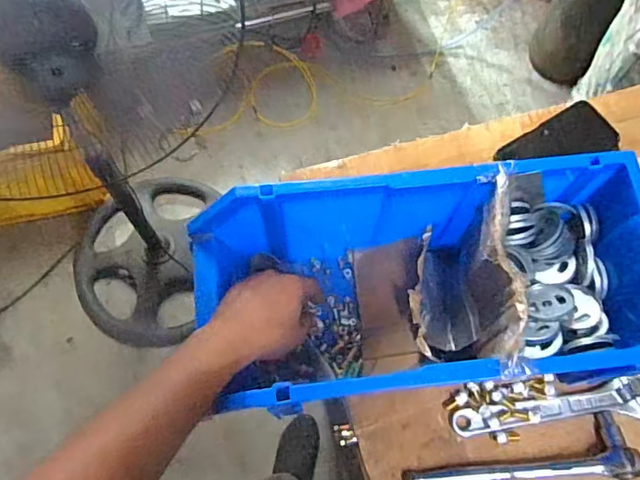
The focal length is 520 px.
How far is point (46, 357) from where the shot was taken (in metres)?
1.397

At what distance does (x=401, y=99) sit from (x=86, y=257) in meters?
1.072

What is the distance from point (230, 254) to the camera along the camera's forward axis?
0.572 m

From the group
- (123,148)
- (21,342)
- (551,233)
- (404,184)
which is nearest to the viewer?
(404,184)

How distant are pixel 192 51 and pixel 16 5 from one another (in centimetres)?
99.1

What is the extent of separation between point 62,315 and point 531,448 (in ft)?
4.174

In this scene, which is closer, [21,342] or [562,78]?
[21,342]

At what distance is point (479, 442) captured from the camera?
57.3cm

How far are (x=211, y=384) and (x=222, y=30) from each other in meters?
1.419

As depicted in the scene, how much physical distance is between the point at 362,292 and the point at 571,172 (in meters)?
0.258

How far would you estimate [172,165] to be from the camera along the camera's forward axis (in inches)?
63.11

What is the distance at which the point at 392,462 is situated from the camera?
1.862 feet

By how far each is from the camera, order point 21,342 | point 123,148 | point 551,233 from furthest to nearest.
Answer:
point 123,148
point 21,342
point 551,233

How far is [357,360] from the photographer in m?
0.585

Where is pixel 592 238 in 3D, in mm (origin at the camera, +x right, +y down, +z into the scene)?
(287, -1, 549)

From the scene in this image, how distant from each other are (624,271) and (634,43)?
2.991 feet

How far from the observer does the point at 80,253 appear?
1.493 meters

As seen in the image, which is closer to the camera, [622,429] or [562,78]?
[622,429]

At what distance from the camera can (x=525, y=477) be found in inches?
21.15

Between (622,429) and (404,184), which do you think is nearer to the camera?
(404,184)

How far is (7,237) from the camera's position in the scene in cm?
150.4

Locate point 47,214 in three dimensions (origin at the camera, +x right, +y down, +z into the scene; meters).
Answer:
(-0.784, -0.073, 1.512)

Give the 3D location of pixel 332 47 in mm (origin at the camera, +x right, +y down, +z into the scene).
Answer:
(41, -642, 1746)
